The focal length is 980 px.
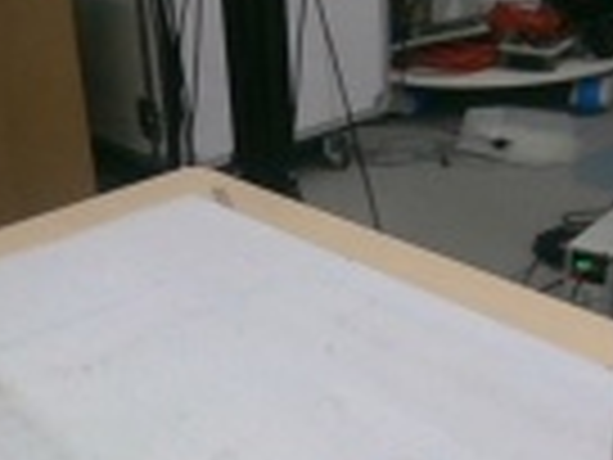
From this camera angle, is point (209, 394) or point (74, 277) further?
point (74, 277)

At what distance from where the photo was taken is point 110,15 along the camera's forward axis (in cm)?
230.1

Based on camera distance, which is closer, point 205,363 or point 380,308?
point 205,363

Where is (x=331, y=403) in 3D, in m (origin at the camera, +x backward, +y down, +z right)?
(-0.527, 0.092, 0.011)

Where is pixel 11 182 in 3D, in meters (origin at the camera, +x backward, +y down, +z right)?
(-2.118, -0.107, -0.660)

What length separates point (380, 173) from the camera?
2684mm

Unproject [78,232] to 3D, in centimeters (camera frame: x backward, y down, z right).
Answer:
(-79.4, 0.2, -18.9)

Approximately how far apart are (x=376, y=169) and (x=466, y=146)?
276 millimetres

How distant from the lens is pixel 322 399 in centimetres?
53.0

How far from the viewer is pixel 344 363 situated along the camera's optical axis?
22.23 inches

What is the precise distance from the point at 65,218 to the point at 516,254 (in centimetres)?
150.4

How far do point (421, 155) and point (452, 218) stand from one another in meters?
0.440

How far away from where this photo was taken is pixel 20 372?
0.570 metres

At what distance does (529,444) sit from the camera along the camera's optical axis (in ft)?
1.593

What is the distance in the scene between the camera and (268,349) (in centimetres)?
58.3

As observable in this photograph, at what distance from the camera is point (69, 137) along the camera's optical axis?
7.118 feet

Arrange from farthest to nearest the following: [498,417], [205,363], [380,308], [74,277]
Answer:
1. [74,277]
2. [380,308]
3. [205,363]
4. [498,417]

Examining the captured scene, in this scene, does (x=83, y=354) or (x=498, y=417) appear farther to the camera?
(x=83, y=354)

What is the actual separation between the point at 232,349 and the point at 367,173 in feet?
6.904

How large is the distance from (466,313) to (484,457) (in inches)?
5.66

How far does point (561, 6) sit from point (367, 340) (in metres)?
2.905

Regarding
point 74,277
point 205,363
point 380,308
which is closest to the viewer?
point 205,363

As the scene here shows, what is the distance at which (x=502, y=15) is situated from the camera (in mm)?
3047
